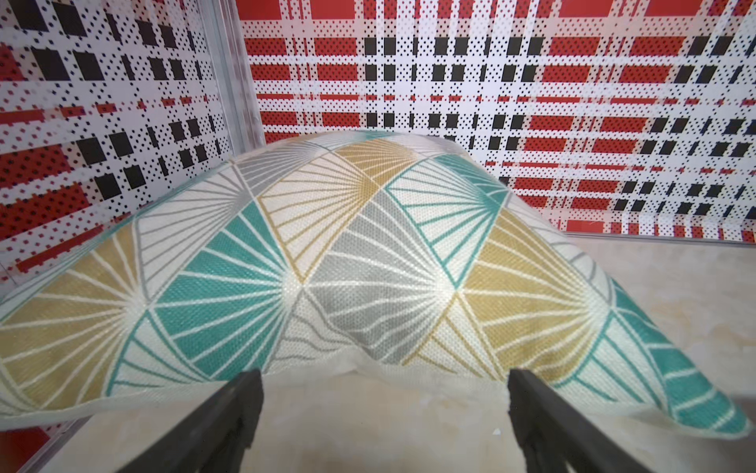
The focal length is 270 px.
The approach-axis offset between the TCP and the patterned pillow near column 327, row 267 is 5.4 centimeters.
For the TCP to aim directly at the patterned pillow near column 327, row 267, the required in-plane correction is 2.8 centimeters to the left and 1.1 centimeters up.
